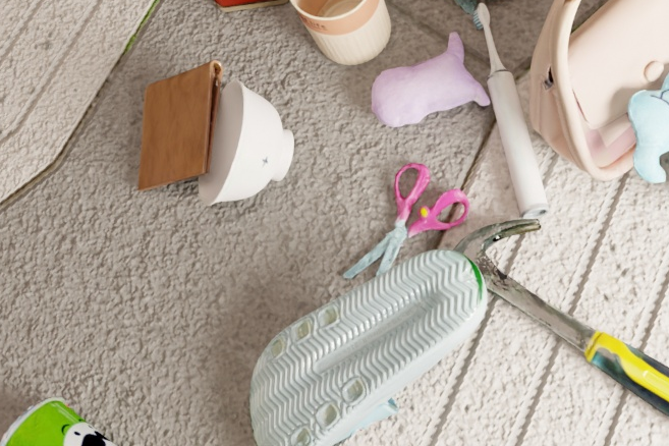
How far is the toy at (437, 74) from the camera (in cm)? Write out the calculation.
Opposite edges: (374, 114), (467, 69)
Actual size ≈ 9.9 cm
Size in pixels = √((467 − 374)² + (114 − 69)²) = 103 px
Focal length ≈ 930 px
Distance = focal length × actual size / size in pixels = 930 × 9.9 / 103 = 89.4 cm
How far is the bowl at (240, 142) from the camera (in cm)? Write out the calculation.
Opposite edges: (236, 80), (236, 201)
Actual size ≈ 11.3 cm
Size in pixels = 201 − 80 = 121 px
Distance = focal length × actual size / size in pixels = 930 × 11.3 / 121 = 86.9 cm
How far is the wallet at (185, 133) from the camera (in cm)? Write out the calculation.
Opposite edges: (217, 61), (138, 189)
Actual size ≈ 14.5 cm
Size in pixels = √((217 − 138)² + (189 − 61)²) = 150 px
Distance = focal length × actual size / size in pixels = 930 × 14.5 / 150 = 89.9 cm
